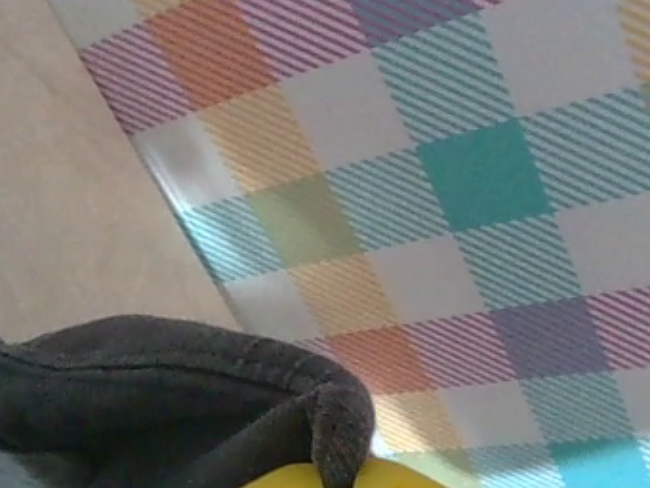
[request] Between the spot at 509,33 and the spot at 128,151, how much farther out is the latter in metres? Leave out the unit.
[reply] 0.160
[request] What's the straight distance from the spot at 624,487 over to the spot at 98,284 in metres? Leave out the unit.
[reply] 0.552
[request] Estimate the camera's range to the spot at 313,153. Answer in metres. Leave out the unit.
[reply] 0.641
[request] depth from camera for the spot at 98,284
Answer in metres. Leave out the unit.
[reply] 0.626
[request] Say which is nearer to the lens: the spot at 330,69 or the spot at 624,487.
[reply] spot at 330,69
[request] 1.4 m — is the spot at 265,69 closer than that to the camera? Yes or no?
[reply] yes
[request] Between the spot at 313,153 and the spot at 330,69, how far is it in metres? Leave out the unit.
[reply] 0.080
